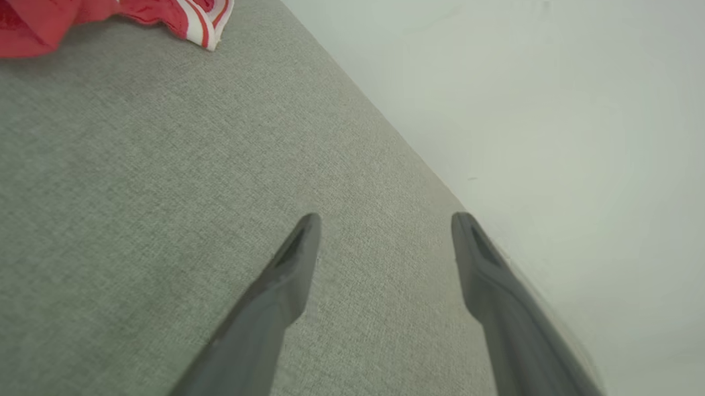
The camera is separated from the surface at [687, 289] by 66.0 cm.
When the surface at [168, 15] and the surface at [653, 75] are compared by distance to the camera, the closer is the surface at [168, 15].
From where the picture was taken, the surface at [400, 322] is about 22.5 cm away.
